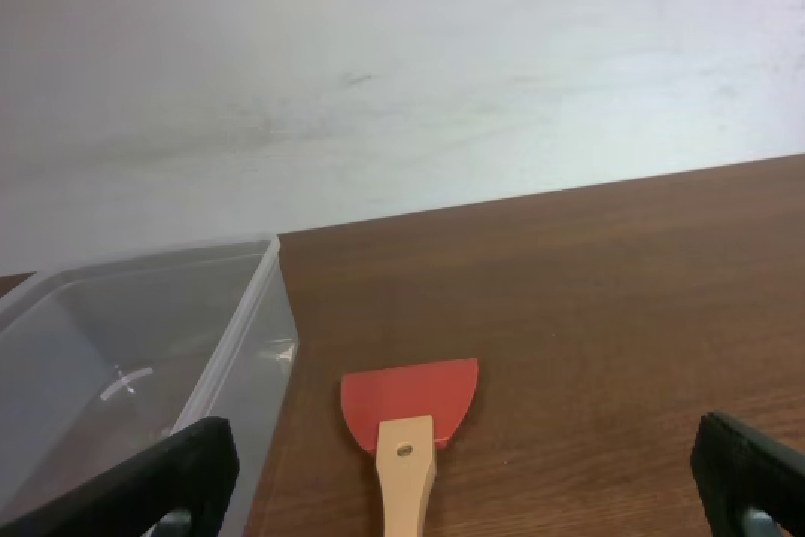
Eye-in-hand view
Operator: Compute the distance from the fingertips to the orange scraper. [m] Leave out the unit.
Robot: 0.239
Operator: In the left-right direction, how far is the wooden handle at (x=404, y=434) from the fingers in m? Leave out the unit. Positive means right.
Robot: -0.039
Operator: please estimate depth for the container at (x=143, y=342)
[m] Leave out the unit.
Robot: 0.405
Operator: What distance along the pointing axis separates the jaws from the wooden handle in m? Leave out the unit.
Robot: 0.152
Operator: left or right of the jaws: the container
Robot: left
